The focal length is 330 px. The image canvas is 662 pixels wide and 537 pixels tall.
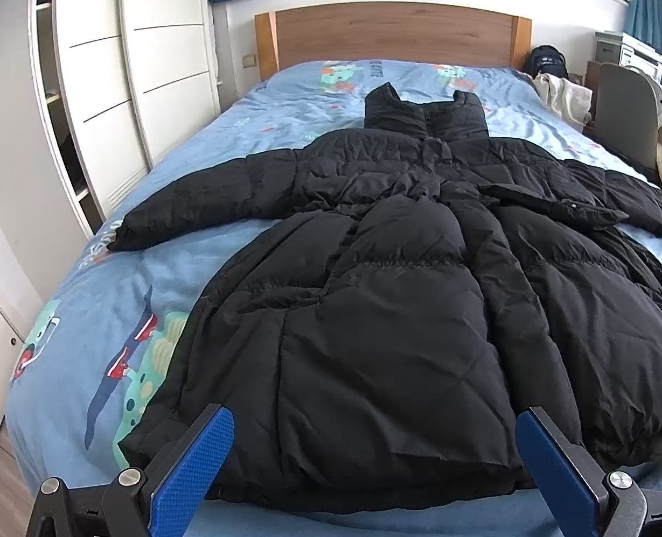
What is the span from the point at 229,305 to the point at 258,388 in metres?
0.101

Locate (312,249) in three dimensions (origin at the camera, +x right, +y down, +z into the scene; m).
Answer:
(-0.018, -0.019, 0.328)

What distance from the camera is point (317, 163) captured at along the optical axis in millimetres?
531

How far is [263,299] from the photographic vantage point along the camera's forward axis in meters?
0.285

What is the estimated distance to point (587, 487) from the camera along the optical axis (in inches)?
1.90

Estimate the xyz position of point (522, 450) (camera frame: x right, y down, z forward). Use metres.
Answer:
(0.065, 0.062, 0.088)

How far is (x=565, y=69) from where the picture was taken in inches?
52.39

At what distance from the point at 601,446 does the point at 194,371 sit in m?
0.321

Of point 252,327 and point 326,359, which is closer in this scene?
point 326,359

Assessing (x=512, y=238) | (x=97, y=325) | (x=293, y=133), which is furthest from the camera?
(x=293, y=133)

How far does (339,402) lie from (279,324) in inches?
3.50

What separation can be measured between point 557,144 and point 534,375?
866 millimetres

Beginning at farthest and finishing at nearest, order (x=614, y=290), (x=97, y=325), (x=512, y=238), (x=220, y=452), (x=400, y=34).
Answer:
(x=400, y=34) > (x=97, y=325) > (x=512, y=238) > (x=614, y=290) > (x=220, y=452)

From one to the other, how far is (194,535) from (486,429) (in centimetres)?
23.2

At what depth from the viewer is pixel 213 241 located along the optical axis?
463mm

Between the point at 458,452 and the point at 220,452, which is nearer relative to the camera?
the point at 220,452

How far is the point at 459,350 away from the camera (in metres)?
0.197

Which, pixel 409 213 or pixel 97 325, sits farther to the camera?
pixel 97 325

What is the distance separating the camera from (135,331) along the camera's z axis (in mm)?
364

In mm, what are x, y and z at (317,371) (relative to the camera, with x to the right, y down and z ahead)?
(-10, 69, 215)

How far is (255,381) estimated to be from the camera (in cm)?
21.8

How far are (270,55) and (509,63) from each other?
138.3cm

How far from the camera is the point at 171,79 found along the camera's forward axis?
124.1cm
